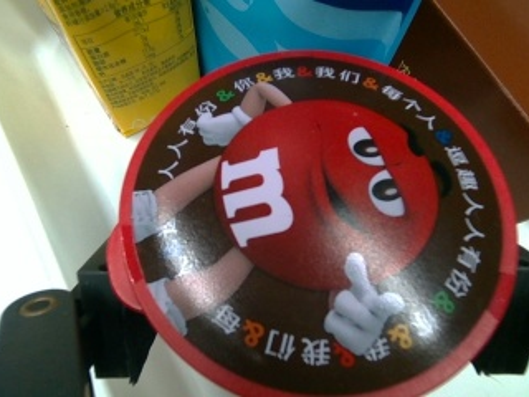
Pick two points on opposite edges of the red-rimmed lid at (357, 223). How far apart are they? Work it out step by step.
True size ≈ 5.8 cm
Opposite edges: (119, 223), (514, 223)
Size in the image = 514 - 119 = 395 px
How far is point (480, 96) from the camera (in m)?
0.116
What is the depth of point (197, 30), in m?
0.129
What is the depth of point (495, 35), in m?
0.115
